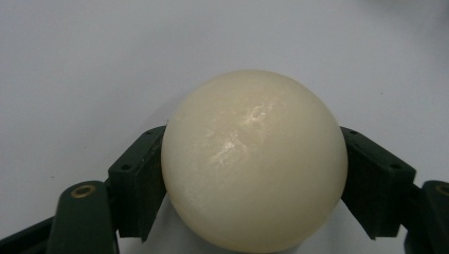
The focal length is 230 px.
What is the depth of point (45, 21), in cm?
13.8
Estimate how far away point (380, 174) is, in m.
0.068
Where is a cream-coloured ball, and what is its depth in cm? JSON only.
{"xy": [254, 160], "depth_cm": 6.6}
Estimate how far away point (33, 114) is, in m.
0.116
